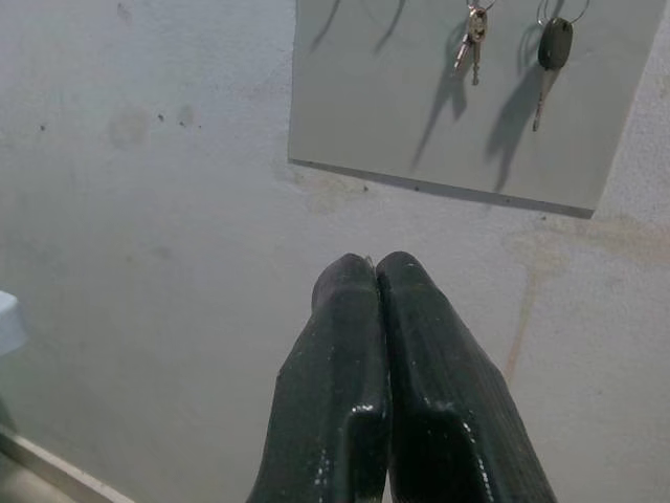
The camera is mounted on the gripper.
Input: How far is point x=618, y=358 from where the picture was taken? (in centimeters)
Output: 39.6 cm
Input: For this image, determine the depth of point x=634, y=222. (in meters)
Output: 0.359 m
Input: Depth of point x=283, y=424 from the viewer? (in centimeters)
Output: 5.7 cm
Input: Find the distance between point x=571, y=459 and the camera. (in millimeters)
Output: 442 mm
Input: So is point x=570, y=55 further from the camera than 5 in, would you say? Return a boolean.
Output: True
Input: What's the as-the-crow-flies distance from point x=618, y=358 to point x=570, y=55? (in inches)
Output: 10.7 in
